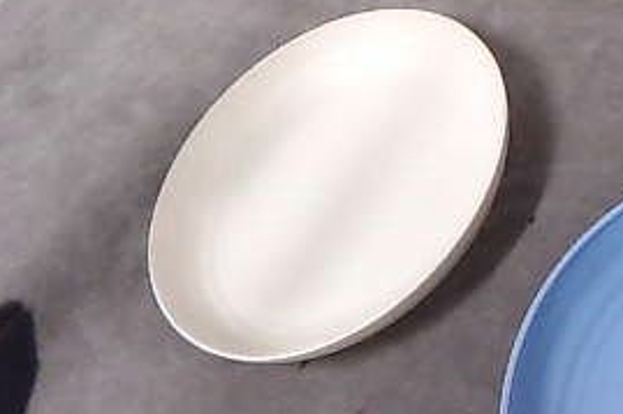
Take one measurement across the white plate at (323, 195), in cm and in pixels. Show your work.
Real span ≈ 19.5 cm
Opposite edges: (182, 335), (479, 39)
Span in the image = √((479 − 182)² + (335 − 39)²) = 419 px
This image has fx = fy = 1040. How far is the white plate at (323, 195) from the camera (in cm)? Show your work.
Distance from the camera = focal length × real span / span in the image = 1040 × 19.5 / 419 = 48.4 cm
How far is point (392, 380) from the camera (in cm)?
44.2
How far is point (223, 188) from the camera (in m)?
0.549
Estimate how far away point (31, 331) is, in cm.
12.3
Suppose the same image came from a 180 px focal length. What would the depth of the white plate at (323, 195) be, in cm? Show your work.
Distance from the camera = focal length × real span / span in the image = 180 × 19.5 / 419 = 8.4 cm
